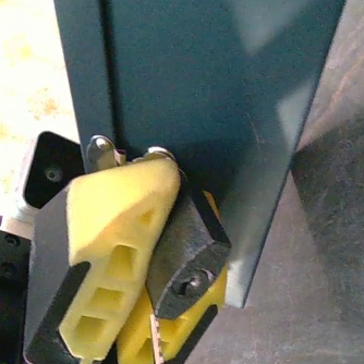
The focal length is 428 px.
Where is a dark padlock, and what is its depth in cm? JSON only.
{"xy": [190, 259], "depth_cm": 11.1}
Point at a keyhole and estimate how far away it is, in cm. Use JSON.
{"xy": [195, 281], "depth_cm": 11.8}
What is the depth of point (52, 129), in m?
0.713
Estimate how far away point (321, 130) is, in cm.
25.3
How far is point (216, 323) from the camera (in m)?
0.322
